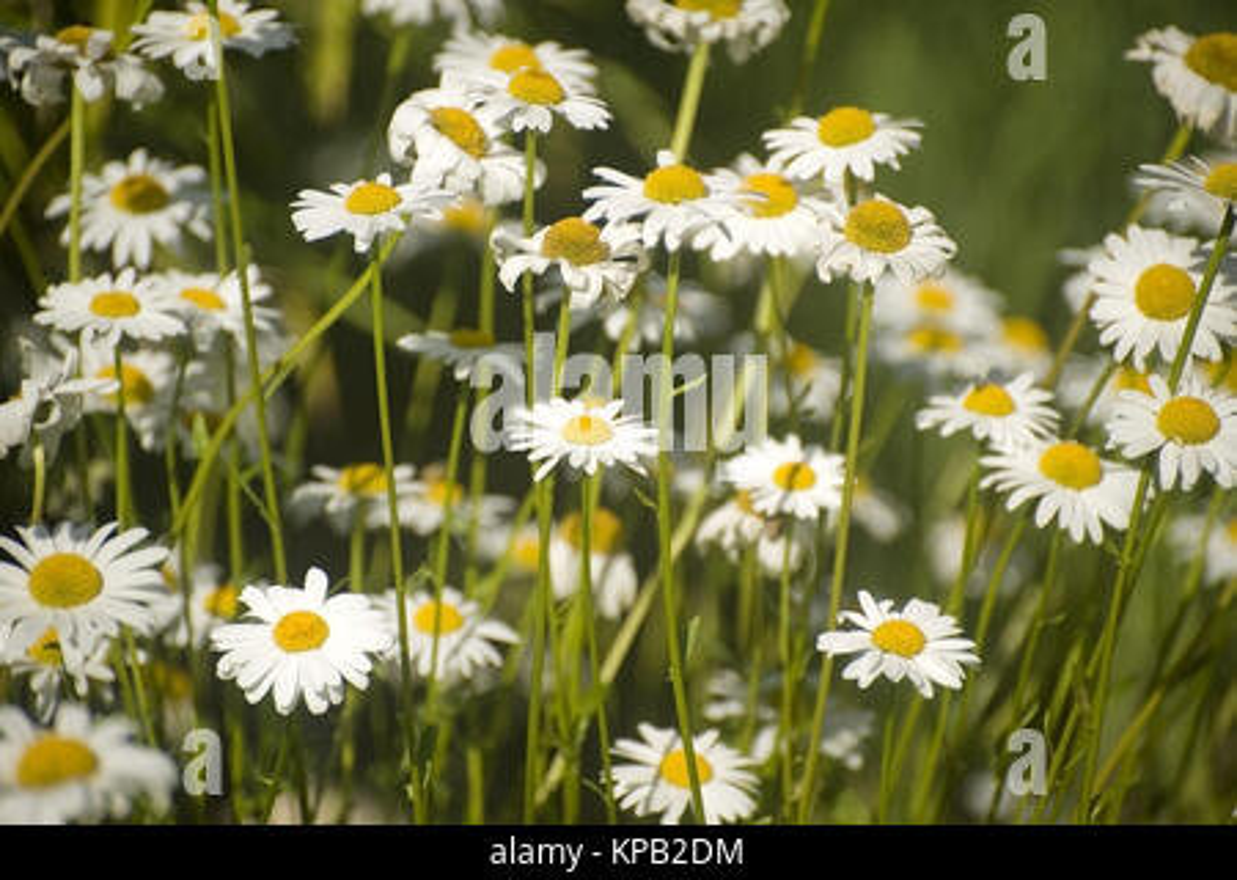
Prompt: What's the z-distance of the yellow pollen disc near (56,763) from the camera?
Response: Roughly 35.5 cm.

Prompt: Which object has the greater depth, the spot at (221,372) or the spot at (1197,416)?
Response: The spot at (221,372).

Prompt: Based on this photo, what's the distance between the spot at (221,372) and the yellow pollen disc near (56,763)?
Response: Roughly 15.3 cm.

Prompt: The spot at (1197,416) to the spot at (218,738), how far?
Response: Roughly 24.3 cm.

Prompt: Looking at this photo, what's the depth of the spot at (218,738)?
Response: Roughly 45.4 cm.

